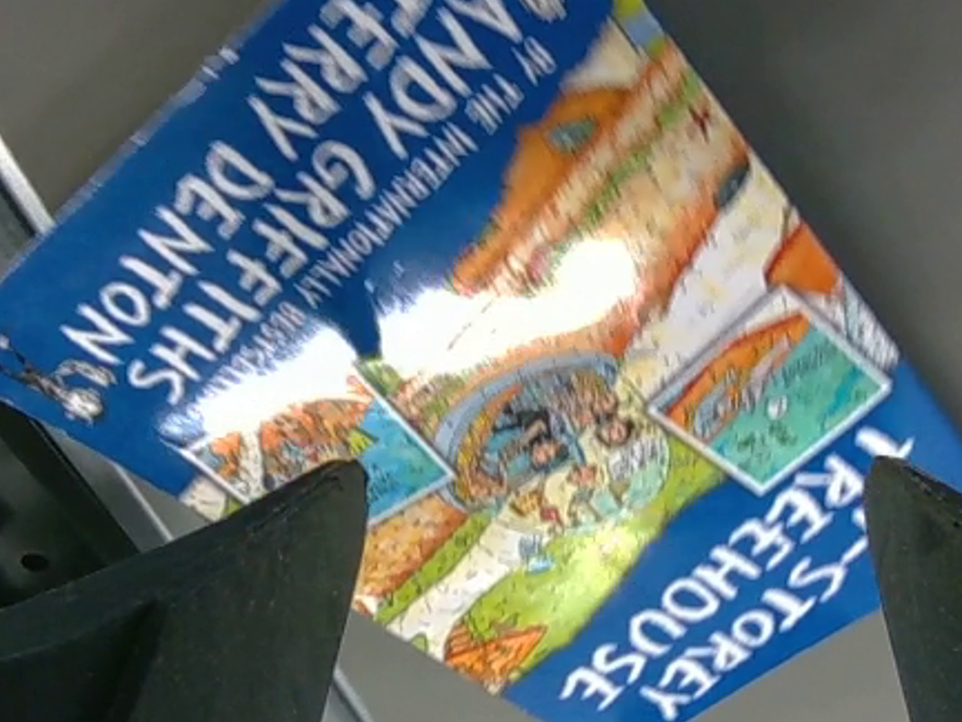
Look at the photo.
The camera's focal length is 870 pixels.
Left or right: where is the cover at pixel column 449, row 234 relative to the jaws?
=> left
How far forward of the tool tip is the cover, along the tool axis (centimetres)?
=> about 3.4 centimeters
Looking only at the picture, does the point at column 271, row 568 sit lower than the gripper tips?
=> yes
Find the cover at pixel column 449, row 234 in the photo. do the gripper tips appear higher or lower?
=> lower
